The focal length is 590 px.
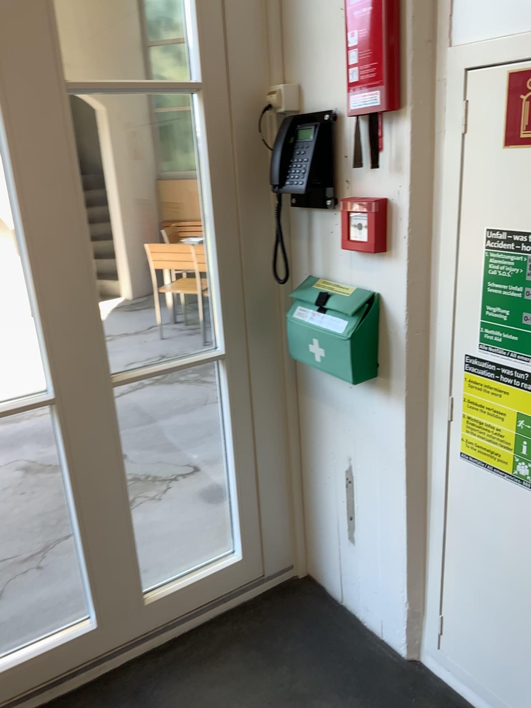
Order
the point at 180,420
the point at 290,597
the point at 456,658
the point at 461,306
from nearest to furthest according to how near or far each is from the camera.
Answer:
the point at 461,306 < the point at 456,658 < the point at 290,597 < the point at 180,420

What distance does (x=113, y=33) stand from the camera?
2.71m

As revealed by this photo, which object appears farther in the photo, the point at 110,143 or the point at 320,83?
the point at 110,143

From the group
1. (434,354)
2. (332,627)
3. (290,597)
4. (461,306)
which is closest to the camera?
(461,306)

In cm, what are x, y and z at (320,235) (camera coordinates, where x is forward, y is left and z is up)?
(175, -17, 33)

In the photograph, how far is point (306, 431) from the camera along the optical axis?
6.78 feet

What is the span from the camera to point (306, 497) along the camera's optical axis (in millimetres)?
2168

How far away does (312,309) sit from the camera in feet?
5.63

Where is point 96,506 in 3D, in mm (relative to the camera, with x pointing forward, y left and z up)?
(1749, 495, -473)

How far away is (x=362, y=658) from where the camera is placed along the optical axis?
188cm

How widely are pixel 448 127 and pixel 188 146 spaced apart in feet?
4.35

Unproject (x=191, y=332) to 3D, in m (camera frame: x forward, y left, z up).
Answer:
(2.78, 0.35, 0.07)

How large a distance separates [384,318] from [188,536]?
1409mm

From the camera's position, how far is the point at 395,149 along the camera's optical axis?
1416 mm

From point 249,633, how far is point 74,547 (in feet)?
2.90

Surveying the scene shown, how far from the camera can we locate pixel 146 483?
9.47ft

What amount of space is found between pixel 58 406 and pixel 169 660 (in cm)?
94

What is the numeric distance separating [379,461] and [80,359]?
2.98 feet

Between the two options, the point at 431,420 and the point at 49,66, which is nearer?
the point at 49,66

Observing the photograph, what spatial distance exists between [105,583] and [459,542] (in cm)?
106

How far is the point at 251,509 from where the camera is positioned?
2.10 metres

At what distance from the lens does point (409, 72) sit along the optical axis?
1.34 meters

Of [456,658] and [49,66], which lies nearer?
[49,66]
